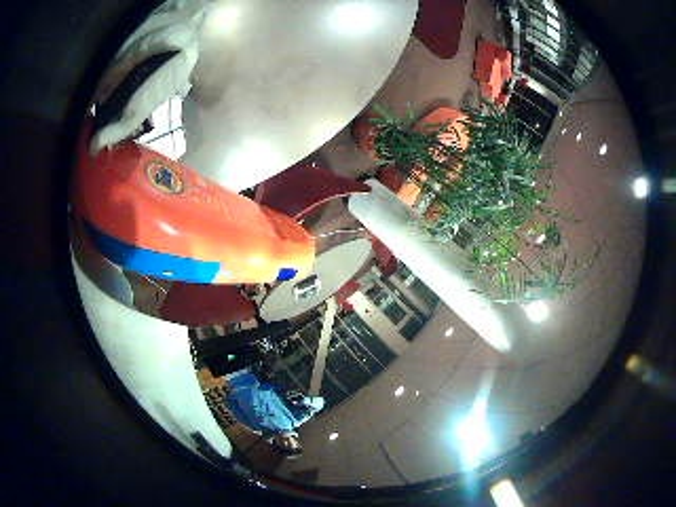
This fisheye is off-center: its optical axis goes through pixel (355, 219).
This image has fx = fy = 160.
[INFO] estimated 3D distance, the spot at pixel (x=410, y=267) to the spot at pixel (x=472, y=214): 3.4 ft
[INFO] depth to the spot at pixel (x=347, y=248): 3.1 ft
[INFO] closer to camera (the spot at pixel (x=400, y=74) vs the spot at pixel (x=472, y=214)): the spot at pixel (x=472, y=214)
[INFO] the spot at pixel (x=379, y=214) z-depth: 5.4 ft
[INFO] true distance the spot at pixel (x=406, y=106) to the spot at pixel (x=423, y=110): 1.6 ft
